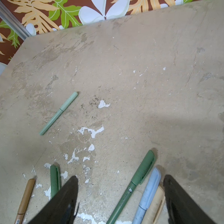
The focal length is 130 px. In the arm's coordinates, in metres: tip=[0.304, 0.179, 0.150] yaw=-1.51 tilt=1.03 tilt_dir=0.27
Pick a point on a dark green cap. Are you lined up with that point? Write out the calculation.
Dark green cap: at (144, 164)
Spot straight below the gripper: (145, 186)
Gap right in the image: about 0.003 m
Gap up in the image: about 0.029 m
Image right, in the arm's axes = (cos(yaw), sin(yaw)) = (cos(-1.51), sin(-1.51)) = (0.061, -0.998)
Image up, in the arm's axes = (-sin(yaw), cos(yaw)) = (0.998, 0.061)
Move = gap right * image right + gap up * image up = 0.003 * (0.061, -0.998) + 0.029 * (0.998, 0.061) = (0.029, -0.001) m
Goal = tip + move = (0.304, 0.179) + (0.029, -0.001) = (0.333, 0.178) m
Length of the move = sqrt(0.029^2 + (-0.001)^2) = 0.029 m
Lined up (within 0.02 m)? 0.029 >= 0.02, so no
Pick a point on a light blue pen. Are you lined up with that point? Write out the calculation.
Light blue pen: at (144, 199)
Spot straight below the gripper: (145, 186)
Gap right in the image: about -0.002 m
Gap up in the image: about -0.017 m
Image right, in the arm's axes = (cos(yaw), sin(yaw)) = (cos(-1.51), sin(-1.51)) = (0.061, -0.998)
Image up, in the arm's axes = (-sin(yaw), cos(yaw)) = (0.998, 0.061)
Move = gap right * image right + gap up * image up = -0.002 * (0.061, -0.998) + (-0.017) * (0.998, 0.061) = (-0.017, 0.001) m
Goal = tip + move = (0.304, 0.179) + (-0.017, 0.001) = (0.287, 0.180) m
Length of the move = sqrt((-0.017)^2 + 0.001^2) = 0.017 m
Lined up (within 0.02 m)? 0.017 < 0.02, so yes
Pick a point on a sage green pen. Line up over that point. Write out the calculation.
Sage green pen: at (58, 113)
Spot straight below the gripper: (145, 186)
Gap right in the image: about -0.208 m
Gap up in the image: about 0.159 m
Image right, in the arm's axes = (cos(yaw), sin(yaw)) = (cos(-1.51), sin(-1.51)) = (0.061, -0.998)
Image up, in the arm's axes = (-sin(yaw), cos(yaw)) = (0.998, 0.061)
Move = gap right * image right + gap up * image up = -0.208 * (0.061, -0.998) + 0.159 * (0.998, 0.061) = (0.146, 0.217) m
Goal = tip + move = (0.304, 0.179) + (0.146, 0.217) = (0.450, 0.396) m
Length of the move = sqrt(0.146^2 + 0.217^2) = 0.262 m
Lined up already (within 0.02 m)? 0.262 >= 0.02, so no
